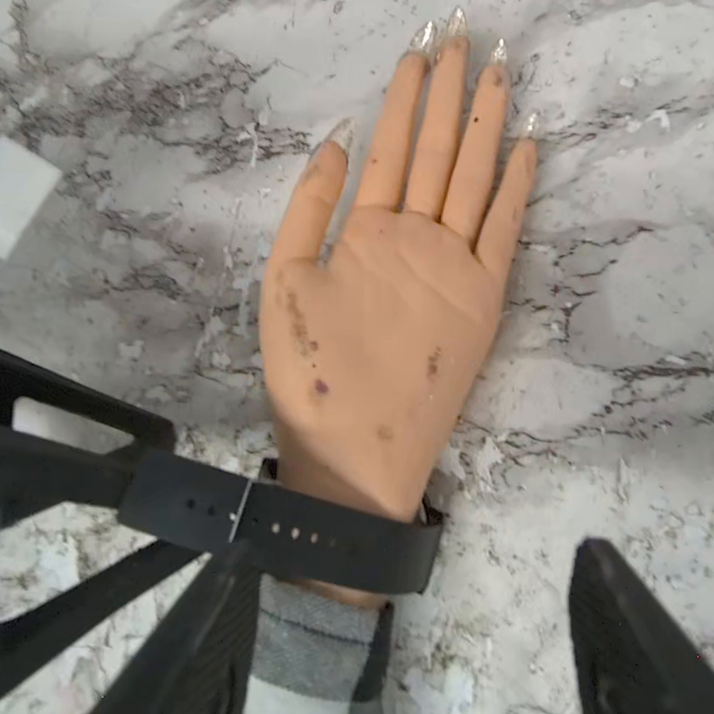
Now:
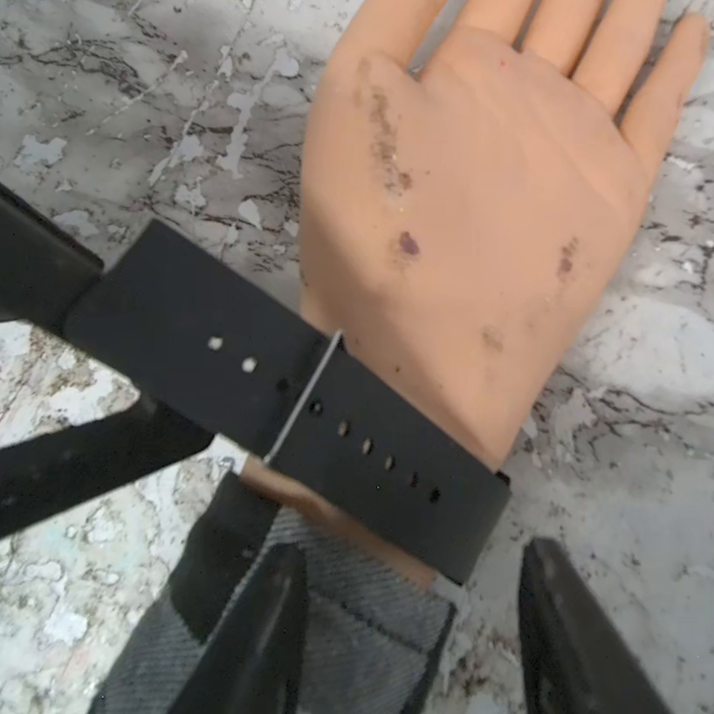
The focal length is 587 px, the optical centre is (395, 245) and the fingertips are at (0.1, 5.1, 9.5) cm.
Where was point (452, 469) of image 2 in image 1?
[363, 530]
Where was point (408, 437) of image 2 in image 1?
[323, 520]
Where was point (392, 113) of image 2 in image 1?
[300, 302]
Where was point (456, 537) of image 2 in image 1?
[385, 570]
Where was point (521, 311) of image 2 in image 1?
[403, 409]
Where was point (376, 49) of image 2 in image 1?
[288, 259]
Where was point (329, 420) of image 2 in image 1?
[265, 525]
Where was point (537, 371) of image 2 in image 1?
[423, 445]
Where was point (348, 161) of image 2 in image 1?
[277, 344]
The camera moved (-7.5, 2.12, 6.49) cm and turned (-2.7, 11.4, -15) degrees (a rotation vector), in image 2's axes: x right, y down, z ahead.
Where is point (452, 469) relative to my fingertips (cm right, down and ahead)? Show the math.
In image 1: (363, 530)
Lens distortion: small
Without the rotation = (363, 530) rotated by (2.7, -11.4, 15) degrees = (174, 475)
Parallax in x = 174 − 452 = -278 px
Pixels from centre = 174 − 395 = -221 px
Depth = (focal length × move right − pixels from centre × move ahead) ÷ parallax = (587 × (-7.5) − (-221) × 6.49) ÷ (-278) = (-4402.5 − (-1434.29)) ÷ (-278) = -2968.21 ÷ (-278) = 10.7 cm
Right of the camera ≈ 1.0 cm
Down from the camera ≈ 3.8 cm
Offset = (right, down, depth) − fingertips = (1.0, 3.8, 10.7) − (0.1, 5.1, 9.5) = (0.9, -1.3, 1.2) cm
Between the fingers? no
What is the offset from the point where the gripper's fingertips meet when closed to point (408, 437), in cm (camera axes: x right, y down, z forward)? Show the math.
In image 1: (323, 520)
Lens distortion: small
Without the rotation = (323, 520) rotated by (2.7, -11.4, 15) degrees = (134, 458)
Parallax in x = 134 − 408 = -274 px
Pixels from centre = 134 − 395 = -261 px
Depth = (focal length × move right − pixels from centre × move ahead) ÷ parallax = (587 × (-7.5) − (-261) × 6.49) ÷ (-274) = (-4402.5 − (-1693.89)) ÷ (-274) = -2708.61 ÷ (-274) = 9.9 cm
Right of the camera ≈ 0.2 cm
Down from the camera ≈ 3.0 cm
Offset = (right, down, depth) − fingertips = (0.2, 3.0, 9.9) − (0.1, 5.1, 9.5) = (0.1, -2.1, 0.4) cm
Between the fingers? maybe
